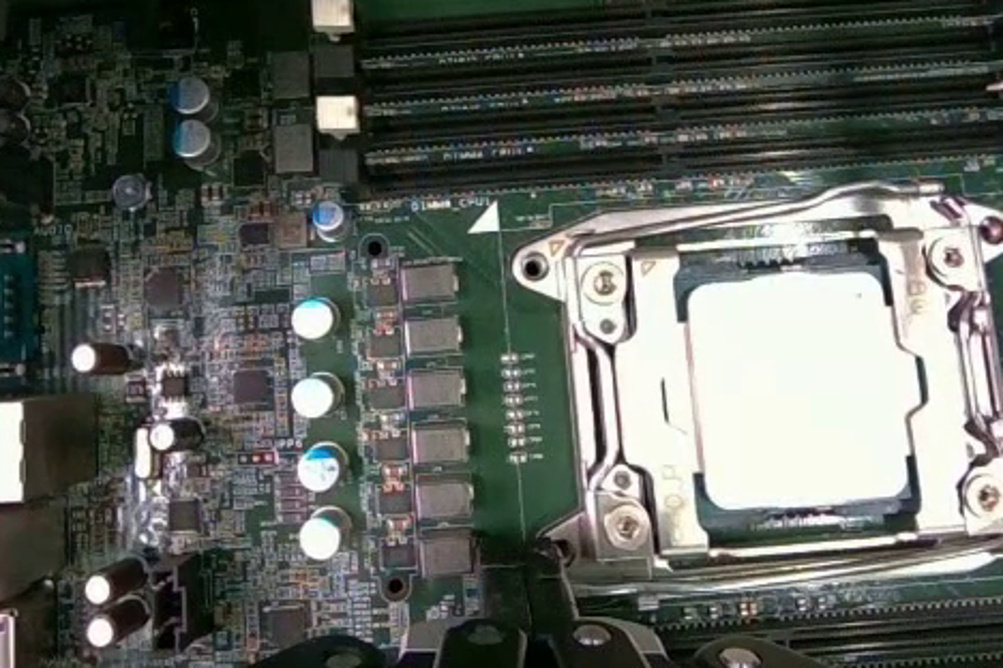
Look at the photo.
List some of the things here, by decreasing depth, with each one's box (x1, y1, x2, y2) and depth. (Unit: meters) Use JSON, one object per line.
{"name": "cylindrical capacitor", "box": [111, 173, 150, 212], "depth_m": 0.174}
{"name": "cylindrical capacitor", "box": [169, 75, 219, 122], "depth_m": 0.171}
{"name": "cylindrical capacitor", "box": [174, 118, 221, 171], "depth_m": 0.169}
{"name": "cylindrical capacitor", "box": [311, 199, 349, 242], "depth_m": 0.166}
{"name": "cylindrical capacitor", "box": [289, 298, 339, 340], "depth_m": 0.163}
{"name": "cylindrical capacitor", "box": [291, 373, 343, 420], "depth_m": 0.161}
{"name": "cylindrical capacitor", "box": [71, 343, 141, 377], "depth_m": 0.159}
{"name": "cylindrical capacitor", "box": [296, 441, 347, 492], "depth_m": 0.159}
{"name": "cylindrical capacitor", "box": [148, 418, 204, 454], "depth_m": 0.157}
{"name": "cylindrical capacitor", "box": [298, 505, 351, 561], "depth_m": 0.157}
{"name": "cylindrical capacitor", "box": [84, 555, 148, 606], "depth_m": 0.157}
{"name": "cylindrical capacitor", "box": [86, 595, 150, 649], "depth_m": 0.152}

